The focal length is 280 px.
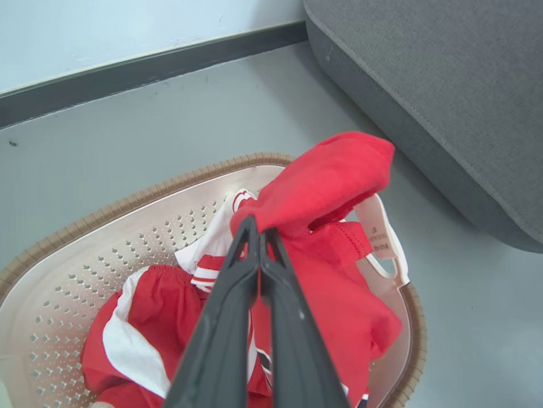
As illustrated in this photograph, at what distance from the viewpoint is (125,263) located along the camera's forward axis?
0.243 m

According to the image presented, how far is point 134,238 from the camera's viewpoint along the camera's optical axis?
23.2cm

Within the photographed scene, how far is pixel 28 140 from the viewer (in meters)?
0.349

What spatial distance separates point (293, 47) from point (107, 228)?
526mm

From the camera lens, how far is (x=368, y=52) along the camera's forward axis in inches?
15.53

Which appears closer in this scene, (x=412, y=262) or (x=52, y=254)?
(x=52, y=254)

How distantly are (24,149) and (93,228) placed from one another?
10.52 inches

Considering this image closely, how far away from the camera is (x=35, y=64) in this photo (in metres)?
0.326

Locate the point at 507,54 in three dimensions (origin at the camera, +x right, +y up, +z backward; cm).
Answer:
(24.3, 15.4, -28.6)

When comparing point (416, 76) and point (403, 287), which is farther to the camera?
point (416, 76)

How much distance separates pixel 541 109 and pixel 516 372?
0.356 m

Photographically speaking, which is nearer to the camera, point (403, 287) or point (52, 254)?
point (52, 254)

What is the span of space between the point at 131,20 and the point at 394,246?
16.77 inches

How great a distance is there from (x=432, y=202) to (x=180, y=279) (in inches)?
16.81

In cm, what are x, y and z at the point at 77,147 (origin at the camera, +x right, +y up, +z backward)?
(-26.9, 7.9, -36.2)

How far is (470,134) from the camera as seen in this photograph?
13.47 inches

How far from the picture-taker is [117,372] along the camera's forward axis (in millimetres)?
192

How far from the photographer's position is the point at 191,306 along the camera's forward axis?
0.831 feet

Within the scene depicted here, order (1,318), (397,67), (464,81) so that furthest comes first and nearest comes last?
(397,67) > (464,81) > (1,318)

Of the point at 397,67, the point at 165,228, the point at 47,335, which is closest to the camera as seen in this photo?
the point at 47,335

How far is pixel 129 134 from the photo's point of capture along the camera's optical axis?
1.283ft

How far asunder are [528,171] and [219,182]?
34.3 centimetres

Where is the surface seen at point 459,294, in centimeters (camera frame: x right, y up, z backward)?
(28.1, -13.5, -40.8)
